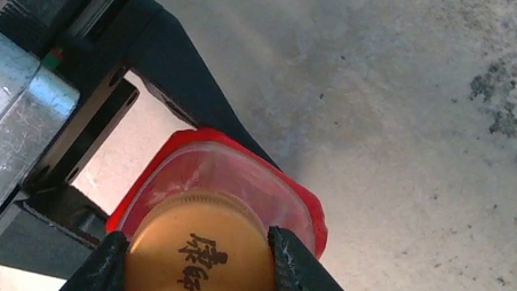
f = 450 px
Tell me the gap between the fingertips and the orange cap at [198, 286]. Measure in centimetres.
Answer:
The Euclidean distance from the gripper fingertips to the orange cap at [198, 286] is 1.2 centimetres.
